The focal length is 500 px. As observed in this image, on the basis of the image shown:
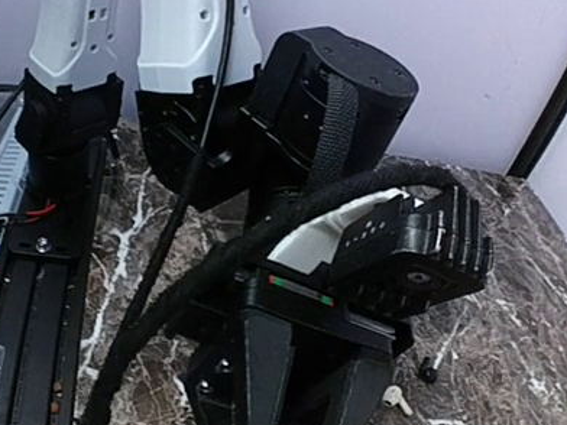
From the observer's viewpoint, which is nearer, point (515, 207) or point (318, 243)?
point (318, 243)

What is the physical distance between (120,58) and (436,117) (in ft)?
1.631

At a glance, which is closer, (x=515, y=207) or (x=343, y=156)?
(x=343, y=156)

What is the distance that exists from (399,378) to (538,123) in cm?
61.7

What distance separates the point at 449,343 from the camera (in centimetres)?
48.3

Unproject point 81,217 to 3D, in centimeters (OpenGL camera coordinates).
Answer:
(-19.5, -0.5, -45.2)

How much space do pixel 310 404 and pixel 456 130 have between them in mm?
702

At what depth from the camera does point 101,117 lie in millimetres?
403

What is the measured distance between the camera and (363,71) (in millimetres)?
218

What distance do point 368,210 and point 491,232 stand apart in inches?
22.41

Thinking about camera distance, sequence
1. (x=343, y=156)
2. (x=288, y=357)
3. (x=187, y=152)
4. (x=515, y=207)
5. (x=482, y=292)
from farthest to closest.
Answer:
1. (x=515, y=207)
2. (x=482, y=292)
3. (x=187, y=152)
4. (x=343, y=156)
5. (x=288, y=357)

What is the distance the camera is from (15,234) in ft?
1.336

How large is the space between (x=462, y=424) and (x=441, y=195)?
14.10 inches

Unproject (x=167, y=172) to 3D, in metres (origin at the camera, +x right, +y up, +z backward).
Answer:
(-0.068, 0.024, -0.285)

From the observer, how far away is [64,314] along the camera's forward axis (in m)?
0.383

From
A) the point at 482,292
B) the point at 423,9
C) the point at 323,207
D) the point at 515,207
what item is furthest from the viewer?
the point at 515,207

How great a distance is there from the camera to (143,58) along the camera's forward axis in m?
0.271

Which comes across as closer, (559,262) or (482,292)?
(482,292)

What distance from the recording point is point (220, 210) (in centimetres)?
53.3

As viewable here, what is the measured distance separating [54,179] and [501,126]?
2.390 ft

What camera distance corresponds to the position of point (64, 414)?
314 mm

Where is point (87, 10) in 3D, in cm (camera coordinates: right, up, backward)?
(-14.1, 15.0, -32.4)

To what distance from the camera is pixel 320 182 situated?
0.231 metres
